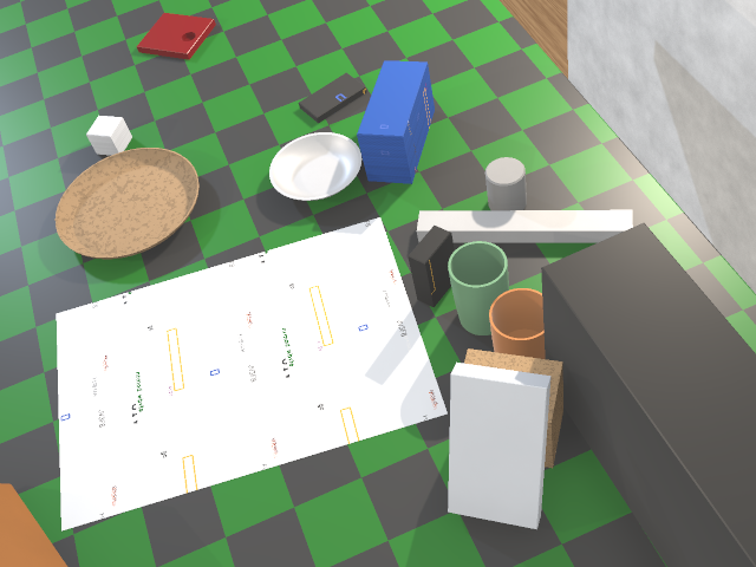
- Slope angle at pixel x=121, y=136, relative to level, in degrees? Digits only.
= 90
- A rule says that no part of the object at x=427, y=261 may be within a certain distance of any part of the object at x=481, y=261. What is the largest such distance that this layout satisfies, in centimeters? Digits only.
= 1.7
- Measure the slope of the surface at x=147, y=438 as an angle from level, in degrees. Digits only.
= 0
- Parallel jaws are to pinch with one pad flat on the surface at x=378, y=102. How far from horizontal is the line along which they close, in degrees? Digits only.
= 90
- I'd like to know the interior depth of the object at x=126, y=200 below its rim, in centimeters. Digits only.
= 1.2
